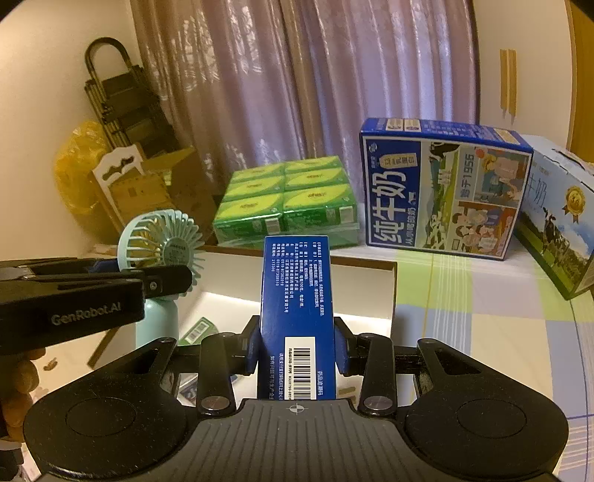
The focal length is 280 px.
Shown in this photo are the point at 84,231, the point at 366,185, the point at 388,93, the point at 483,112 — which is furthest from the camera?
the point at 84,231

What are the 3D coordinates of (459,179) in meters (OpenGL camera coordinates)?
(0.252, 0.120, -0.370)

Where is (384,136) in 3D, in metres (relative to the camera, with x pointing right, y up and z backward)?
(0.129, 0.178, -0.374)

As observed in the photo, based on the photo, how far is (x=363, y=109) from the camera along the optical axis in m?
1.25

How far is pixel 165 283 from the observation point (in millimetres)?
147

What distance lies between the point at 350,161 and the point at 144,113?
53.65 inches

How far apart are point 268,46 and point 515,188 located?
1338mm

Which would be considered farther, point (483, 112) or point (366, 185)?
point (483, 112)

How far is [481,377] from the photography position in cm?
5.8

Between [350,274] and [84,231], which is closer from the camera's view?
[350,274]

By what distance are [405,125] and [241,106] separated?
129.3cm

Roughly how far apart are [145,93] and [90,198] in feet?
2.79

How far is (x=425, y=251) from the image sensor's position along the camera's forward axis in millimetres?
487

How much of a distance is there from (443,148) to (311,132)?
108.6cm

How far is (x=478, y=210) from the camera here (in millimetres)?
389

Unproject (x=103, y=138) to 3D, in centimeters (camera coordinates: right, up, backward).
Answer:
(-104.2, 63.1, -112.4)

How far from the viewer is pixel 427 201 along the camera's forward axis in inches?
16.53

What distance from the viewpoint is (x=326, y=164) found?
0.62m

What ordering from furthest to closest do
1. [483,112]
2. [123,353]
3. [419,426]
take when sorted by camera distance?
1. [483,112]
2. [123,353]
3. [419,426]

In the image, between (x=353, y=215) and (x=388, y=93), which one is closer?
(x=353, y=215)

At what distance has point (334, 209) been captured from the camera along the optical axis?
48.1 cm

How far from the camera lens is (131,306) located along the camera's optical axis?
10.5 cm

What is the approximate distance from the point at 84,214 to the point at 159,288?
1.49 m
